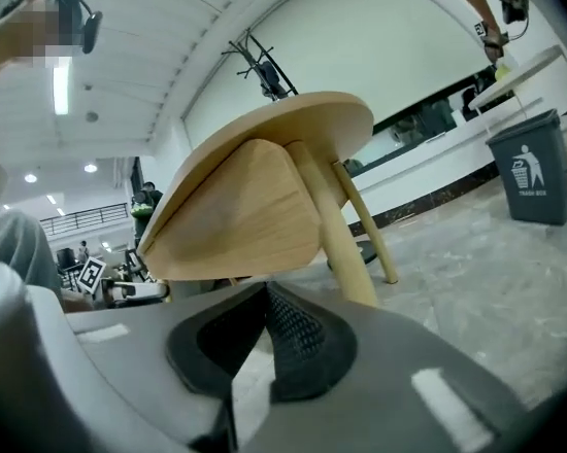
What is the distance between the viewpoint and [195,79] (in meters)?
1.401

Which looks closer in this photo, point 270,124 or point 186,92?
point 270,124

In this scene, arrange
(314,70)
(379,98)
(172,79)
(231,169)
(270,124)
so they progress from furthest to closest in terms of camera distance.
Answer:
(172,79), (314,70), (379,98), (231,169), (270,124)

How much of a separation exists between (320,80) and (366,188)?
99.4 centimetres

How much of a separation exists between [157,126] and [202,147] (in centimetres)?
341.2

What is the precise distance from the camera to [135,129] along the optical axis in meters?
1.773

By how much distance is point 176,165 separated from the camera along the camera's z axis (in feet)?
6.538

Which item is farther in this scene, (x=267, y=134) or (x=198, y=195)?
(x=198, y=195)

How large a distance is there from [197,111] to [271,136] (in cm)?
261.9

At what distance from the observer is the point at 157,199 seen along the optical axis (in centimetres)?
183.3

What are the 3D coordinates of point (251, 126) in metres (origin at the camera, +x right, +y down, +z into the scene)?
(-0.024, -0.077, 0.103)

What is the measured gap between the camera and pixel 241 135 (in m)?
0.107

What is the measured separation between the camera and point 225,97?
144.6cm

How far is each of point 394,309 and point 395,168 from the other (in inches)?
32.78

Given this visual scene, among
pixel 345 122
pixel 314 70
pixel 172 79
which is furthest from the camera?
pixel 172 79

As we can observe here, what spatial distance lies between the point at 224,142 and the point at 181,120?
2.990m

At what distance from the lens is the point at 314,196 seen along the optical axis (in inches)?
6.40

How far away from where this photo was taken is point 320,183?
0.164 meters

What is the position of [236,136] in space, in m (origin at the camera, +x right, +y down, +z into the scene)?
(-0.036, -0.070, 0.106)

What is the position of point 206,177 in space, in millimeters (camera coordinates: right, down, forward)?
(-82, -51, 148)

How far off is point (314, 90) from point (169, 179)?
2.623m

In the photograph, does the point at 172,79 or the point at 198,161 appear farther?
the point at 172,79

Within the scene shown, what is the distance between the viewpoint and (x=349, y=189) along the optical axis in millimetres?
422
